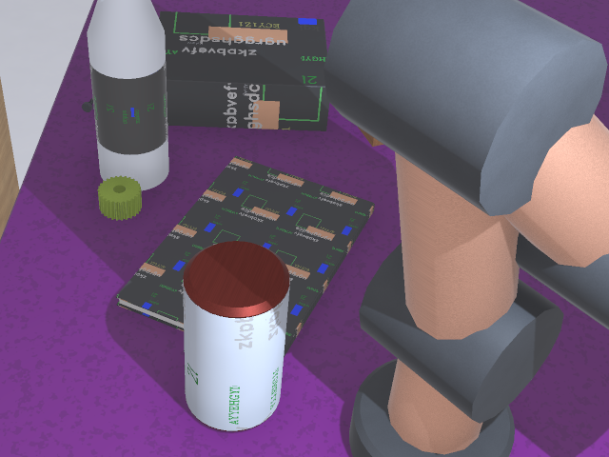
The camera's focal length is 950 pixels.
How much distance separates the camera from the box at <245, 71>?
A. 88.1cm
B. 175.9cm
A. 88.1cm
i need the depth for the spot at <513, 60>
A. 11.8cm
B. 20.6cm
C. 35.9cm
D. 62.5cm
C. 35.9cm
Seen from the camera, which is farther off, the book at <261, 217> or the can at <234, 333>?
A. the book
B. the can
A. the book
